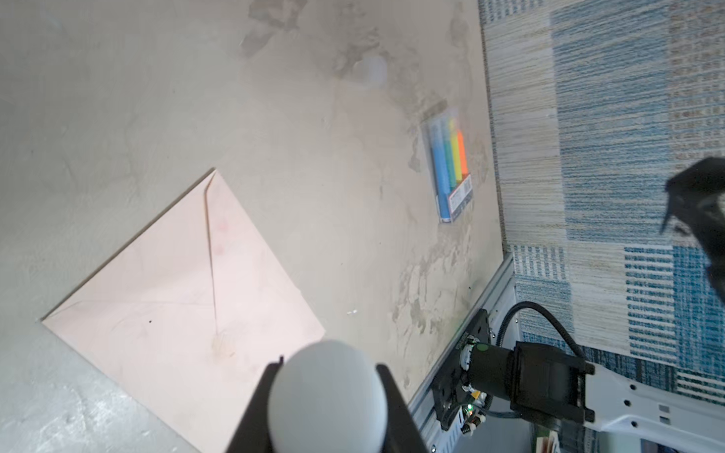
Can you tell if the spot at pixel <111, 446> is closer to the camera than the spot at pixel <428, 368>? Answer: yes
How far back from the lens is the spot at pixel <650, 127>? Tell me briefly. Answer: Its depth is about 58.1 cm.
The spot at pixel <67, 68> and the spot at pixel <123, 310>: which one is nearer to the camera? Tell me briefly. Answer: That's the spot at pixel <67, 68>.
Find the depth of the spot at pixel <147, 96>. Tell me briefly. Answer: Depth: 17.1 cm.
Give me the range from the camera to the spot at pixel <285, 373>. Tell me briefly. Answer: It's roughly 6.9 cm from the lens.
